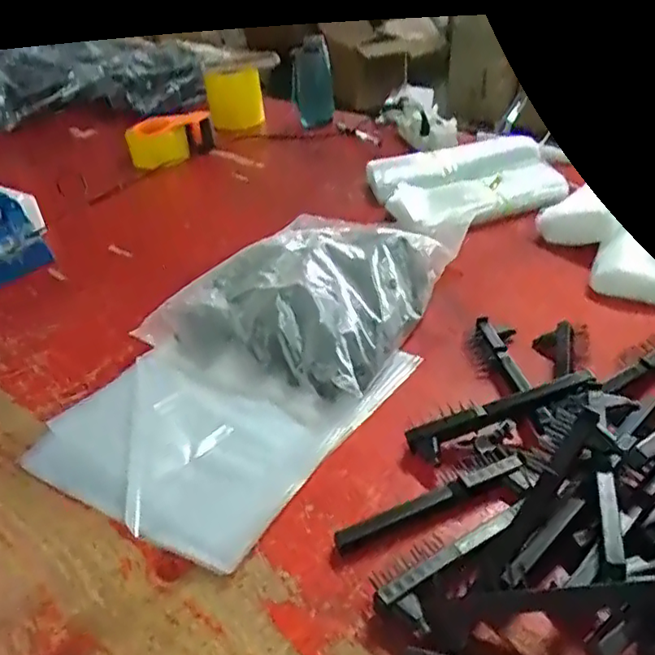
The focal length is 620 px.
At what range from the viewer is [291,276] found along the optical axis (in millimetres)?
752

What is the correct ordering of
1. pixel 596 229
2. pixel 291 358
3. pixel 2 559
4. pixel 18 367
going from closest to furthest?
1. pixel 2 559
2. pixel 291 358
3. pixel 18 367
4. pixel 596 229

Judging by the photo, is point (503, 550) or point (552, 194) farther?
point (552, 194)

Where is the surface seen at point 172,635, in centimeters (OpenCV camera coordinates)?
(-11.4, 22.6, 45.4)

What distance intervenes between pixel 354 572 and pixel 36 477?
32.4 cm

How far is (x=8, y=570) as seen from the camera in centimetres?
51.5

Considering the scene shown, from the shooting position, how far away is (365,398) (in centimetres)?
64.0

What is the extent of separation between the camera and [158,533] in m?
0.529

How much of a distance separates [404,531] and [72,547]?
0.282 metres

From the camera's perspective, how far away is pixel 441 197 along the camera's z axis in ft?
3.244

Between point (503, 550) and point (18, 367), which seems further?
point (18, 367)

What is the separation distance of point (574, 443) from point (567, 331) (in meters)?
0.214

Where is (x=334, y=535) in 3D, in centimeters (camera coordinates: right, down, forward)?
(0.6, 17.2, 50.8)

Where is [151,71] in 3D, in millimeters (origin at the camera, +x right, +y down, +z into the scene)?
(-473, -687, 1660)

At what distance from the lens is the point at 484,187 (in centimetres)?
99.9

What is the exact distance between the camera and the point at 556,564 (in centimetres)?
47.4

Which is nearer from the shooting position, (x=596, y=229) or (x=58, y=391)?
(x=58, y=391)

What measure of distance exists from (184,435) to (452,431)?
10.24 inches

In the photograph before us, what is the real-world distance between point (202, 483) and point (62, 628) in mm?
157

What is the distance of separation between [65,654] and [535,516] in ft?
1.201

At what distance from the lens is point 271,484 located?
22.25 inches

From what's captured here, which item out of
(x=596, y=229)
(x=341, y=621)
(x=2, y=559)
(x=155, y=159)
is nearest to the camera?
(x=341, y=621)

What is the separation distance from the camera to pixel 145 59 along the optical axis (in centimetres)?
165.0
